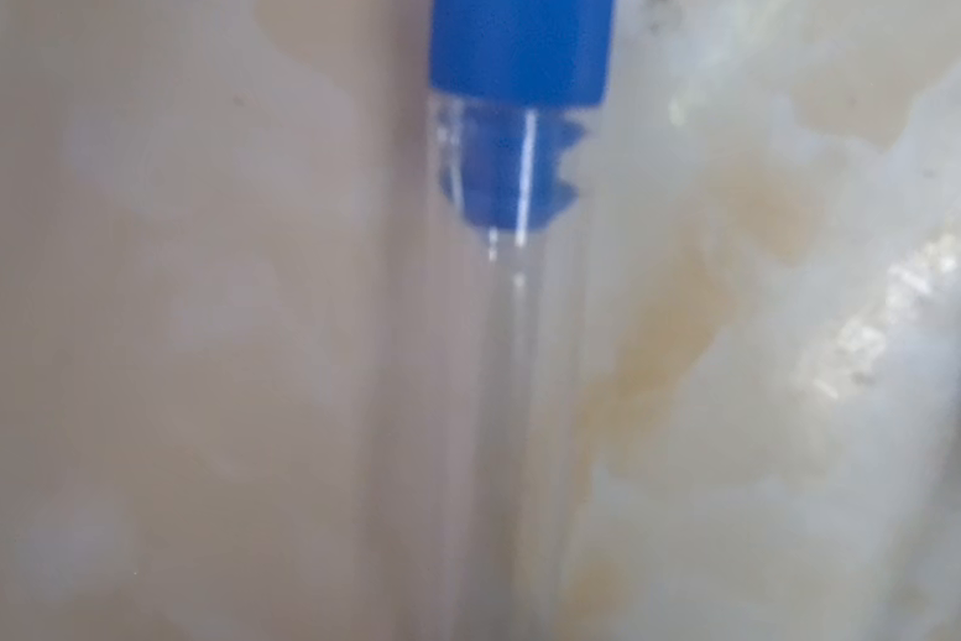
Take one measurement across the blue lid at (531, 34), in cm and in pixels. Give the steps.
True span ≈ 1.5 cm
Opposite edges: (431, 24), (608, 43)
Apparent span = √((608 - 431)² + (43 - 24)²) = 178 px
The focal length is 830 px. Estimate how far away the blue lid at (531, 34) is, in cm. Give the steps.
Distance from the camera = focal length × true span / apparent span = 830 × 1.5 / 178 = 7.0 cm
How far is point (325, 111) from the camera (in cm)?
8.1
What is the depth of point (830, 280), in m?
0.08
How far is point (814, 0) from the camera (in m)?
0.08
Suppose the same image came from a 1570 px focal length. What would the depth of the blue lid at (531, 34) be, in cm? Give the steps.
Distance from the camera = focal length × true span / apparent span = 1570 × 1.5 / 178 = 13.2 cm
